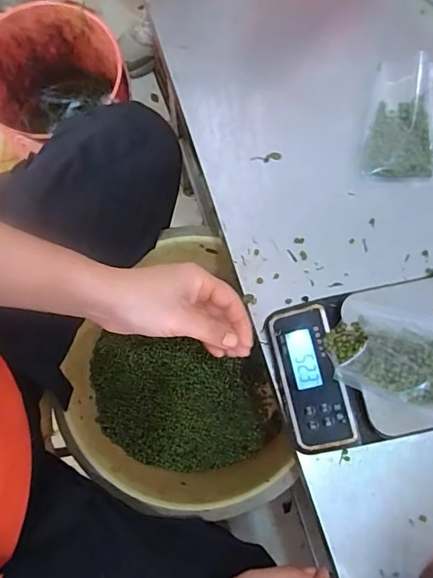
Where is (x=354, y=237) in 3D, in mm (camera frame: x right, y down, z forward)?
(159, -56, 552)

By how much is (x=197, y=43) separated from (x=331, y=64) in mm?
166

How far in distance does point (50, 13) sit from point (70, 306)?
26.86 inches

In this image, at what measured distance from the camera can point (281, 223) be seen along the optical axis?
0.548 m

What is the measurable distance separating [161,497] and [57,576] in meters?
0.167

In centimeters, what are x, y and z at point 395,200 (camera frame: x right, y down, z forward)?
(21.1, -10.1, 57.0)

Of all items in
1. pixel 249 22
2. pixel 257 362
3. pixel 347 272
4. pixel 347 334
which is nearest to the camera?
pixel 347 334

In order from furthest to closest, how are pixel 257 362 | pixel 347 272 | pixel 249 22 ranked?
pixel 257 362 > pixel 249 22 > pixel 347 272

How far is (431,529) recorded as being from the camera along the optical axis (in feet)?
1.495

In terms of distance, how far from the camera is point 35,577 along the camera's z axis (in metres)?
0.419

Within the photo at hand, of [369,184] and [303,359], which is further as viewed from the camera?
[369,184]

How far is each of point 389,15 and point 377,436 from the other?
51.2 cm

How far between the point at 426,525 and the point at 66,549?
1.205 ft

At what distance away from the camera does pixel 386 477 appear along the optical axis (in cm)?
47.1

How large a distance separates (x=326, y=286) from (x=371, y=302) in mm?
85

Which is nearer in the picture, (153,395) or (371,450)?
(371,450)

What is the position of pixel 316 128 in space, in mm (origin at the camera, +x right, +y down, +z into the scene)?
(119, -187, 585)

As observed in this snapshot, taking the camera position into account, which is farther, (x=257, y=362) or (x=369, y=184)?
(x=257, y=362)

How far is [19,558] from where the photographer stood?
16.85 inches

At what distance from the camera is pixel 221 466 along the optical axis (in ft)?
2.205

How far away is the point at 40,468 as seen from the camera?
0.502 meters

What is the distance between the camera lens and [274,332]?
19.42 inches

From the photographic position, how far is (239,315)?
425mm
